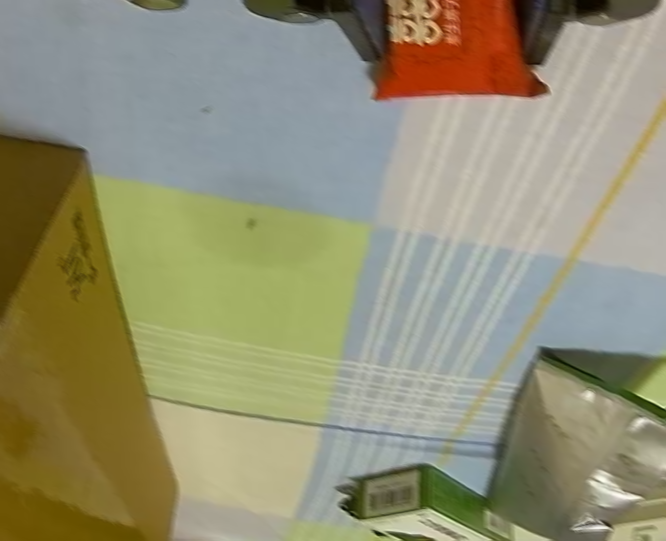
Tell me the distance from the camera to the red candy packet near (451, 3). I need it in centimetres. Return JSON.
{"value_cm": 12.3}

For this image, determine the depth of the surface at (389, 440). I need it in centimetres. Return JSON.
{"value_cm": 36.7}

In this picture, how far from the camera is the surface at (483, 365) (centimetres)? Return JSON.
{"value_cm": 29.4}

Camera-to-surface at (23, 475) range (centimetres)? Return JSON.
{"value_cm": 19.1}

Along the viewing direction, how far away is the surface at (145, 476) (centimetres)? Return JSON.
{"value_cm": 36.5}

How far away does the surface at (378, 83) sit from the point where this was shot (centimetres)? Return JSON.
{"value_cm": 15.2}

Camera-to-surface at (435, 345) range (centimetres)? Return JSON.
{"value_cm": 28.5}

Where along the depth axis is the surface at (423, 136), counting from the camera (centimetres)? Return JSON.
{"value_cm": 19.6}

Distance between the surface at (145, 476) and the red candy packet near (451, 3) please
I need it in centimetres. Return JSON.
{"value_cm": 33.2}

